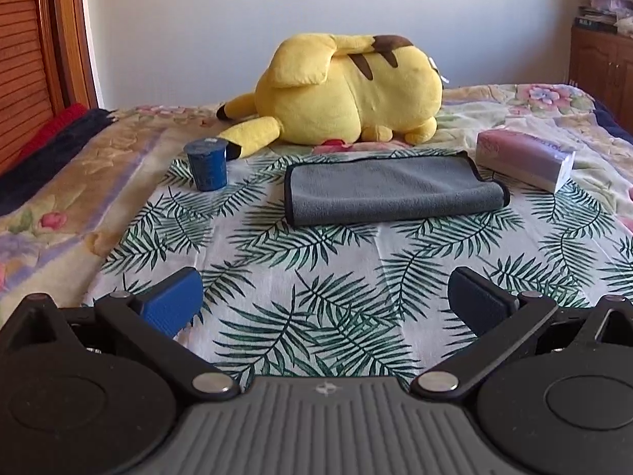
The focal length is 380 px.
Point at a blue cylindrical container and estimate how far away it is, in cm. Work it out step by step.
Pixel: (206, 154)
Edge pixels: (205, 138), (205, 191)
Apparent size = 191 − 138 = 53 px
Actual size ≈ 8.0 cm
Distance from the camera = focal length × actual size / apparent size = 380 × 8.0 / 53 = 57.4 cm
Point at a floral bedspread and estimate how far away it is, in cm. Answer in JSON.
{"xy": [52, 246], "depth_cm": 41.9}
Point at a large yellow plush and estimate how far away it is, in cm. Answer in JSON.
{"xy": [348, 89], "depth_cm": 73.4}
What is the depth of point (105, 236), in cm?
46.8
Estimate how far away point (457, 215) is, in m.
0.471
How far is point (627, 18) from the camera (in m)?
1.217
